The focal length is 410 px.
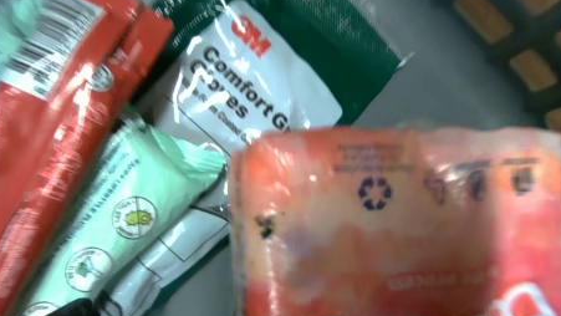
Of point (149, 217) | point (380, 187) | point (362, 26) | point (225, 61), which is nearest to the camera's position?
point (380, 187)

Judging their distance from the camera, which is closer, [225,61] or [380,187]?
[380,187]

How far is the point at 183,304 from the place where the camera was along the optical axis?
0.496 ft

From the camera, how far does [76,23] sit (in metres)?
0.12

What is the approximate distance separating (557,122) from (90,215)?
0.593 feet

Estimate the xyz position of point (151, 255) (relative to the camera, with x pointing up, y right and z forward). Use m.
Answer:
(-0.032, -0.043, 0.136)

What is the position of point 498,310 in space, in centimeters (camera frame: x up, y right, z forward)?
(-2.2, 3.2, 5.6)

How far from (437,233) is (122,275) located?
0.356 feet

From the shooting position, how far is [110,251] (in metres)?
0.12

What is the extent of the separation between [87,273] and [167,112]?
5.6 cm

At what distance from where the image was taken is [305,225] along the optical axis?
0.06 m

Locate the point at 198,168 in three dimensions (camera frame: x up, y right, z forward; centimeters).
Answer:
(-0.4, -2.7, 13.7)

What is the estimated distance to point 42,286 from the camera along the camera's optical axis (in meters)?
0.11

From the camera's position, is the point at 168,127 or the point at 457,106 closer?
the point at 168,127

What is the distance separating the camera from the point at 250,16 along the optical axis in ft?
0.51

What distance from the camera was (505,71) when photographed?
0.557ft

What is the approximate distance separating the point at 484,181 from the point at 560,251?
0.02 meters

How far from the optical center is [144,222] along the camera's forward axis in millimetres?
125

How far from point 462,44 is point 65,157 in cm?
15.9

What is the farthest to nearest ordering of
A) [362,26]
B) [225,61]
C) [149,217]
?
[362,26] → [225,61] → [149,217]

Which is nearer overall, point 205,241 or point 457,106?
point 205,241

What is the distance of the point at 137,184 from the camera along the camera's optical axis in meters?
0.12
